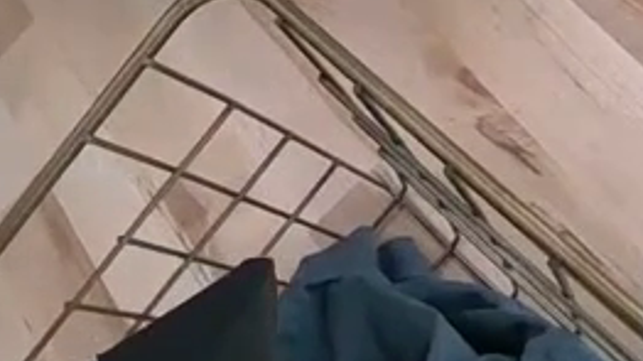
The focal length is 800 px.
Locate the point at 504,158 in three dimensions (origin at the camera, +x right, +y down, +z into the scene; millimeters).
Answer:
(67, -8, 284)

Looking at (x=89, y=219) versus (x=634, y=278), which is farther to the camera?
(x=89, y=219)

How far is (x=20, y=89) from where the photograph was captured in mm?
412

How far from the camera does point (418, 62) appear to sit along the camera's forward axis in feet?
1.009

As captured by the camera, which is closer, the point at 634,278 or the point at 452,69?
the point at 634,278

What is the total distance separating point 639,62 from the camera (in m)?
0.267

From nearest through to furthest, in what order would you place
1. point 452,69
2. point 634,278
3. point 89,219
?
point 634,278, point 452,69, point 89,219

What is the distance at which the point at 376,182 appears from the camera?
307 mm

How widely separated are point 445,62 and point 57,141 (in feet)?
0.645

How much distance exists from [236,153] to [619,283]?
165 millimetres

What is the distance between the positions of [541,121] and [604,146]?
25mm

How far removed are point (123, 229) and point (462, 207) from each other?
15.9 cm

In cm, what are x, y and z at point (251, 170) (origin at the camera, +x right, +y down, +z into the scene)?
(-2.8, -0.4, 33.7)

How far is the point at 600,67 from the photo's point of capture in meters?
0.273

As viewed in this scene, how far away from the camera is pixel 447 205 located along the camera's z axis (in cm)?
28.9

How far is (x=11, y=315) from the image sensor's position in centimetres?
38.7

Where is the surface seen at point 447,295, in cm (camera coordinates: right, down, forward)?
(4.1, 3.7, 25.4)

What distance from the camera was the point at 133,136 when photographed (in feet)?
1.216

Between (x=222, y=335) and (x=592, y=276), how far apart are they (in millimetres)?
203

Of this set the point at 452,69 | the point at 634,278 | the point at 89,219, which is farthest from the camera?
the point at 89,219

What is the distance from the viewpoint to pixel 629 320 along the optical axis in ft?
0.782

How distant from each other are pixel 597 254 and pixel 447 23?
0.345 ft
